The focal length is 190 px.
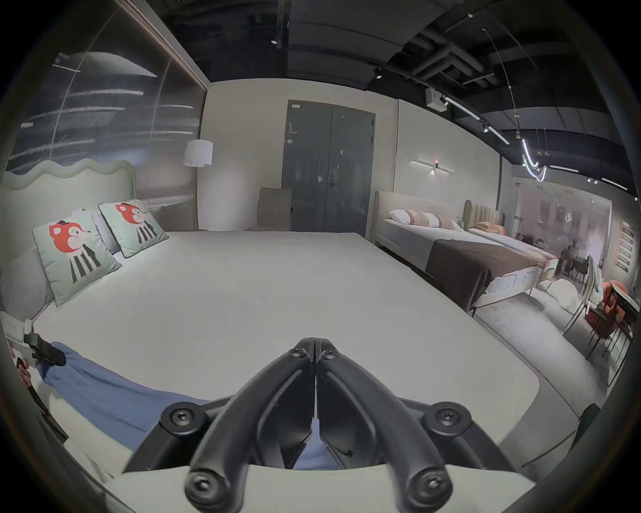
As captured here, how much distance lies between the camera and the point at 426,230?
2.16 m

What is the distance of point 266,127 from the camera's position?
2.39 m

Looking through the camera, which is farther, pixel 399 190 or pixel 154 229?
pixel 399 190

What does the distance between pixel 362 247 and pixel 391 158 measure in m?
2.58

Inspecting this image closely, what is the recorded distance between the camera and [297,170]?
2.72m

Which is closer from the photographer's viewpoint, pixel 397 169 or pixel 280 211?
pixel 280 211

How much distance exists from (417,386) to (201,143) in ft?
8.51

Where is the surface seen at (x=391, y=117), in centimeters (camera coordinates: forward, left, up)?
(259.2, -124.6, 246.4)

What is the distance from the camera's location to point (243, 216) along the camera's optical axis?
276.3 centimetres

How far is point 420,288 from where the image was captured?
66.3 centimetres

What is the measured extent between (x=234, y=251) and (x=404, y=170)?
125.69 inches

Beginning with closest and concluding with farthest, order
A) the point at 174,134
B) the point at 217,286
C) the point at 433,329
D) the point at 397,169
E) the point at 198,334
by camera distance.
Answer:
the point at 198,334, the point at 433,329, the point at 217,286, the point at 174,134, the point at 397,169

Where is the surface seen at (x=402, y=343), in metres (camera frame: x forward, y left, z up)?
(0.387, -0.191, -0.200)

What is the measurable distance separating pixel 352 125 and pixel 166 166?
2762 mm

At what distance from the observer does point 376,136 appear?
2.69 metres

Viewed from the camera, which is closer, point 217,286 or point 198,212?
point 217,286

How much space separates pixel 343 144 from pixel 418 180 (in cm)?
154.4

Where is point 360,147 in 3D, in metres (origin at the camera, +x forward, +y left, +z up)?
(2.736, -0.648, 1.799)

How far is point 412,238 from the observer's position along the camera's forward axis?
2115mm

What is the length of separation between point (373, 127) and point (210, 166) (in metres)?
2.73

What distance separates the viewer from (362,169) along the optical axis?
2868 millimetres

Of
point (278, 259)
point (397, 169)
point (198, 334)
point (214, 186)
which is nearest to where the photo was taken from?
point (198, 334)

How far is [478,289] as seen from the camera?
1161 mm
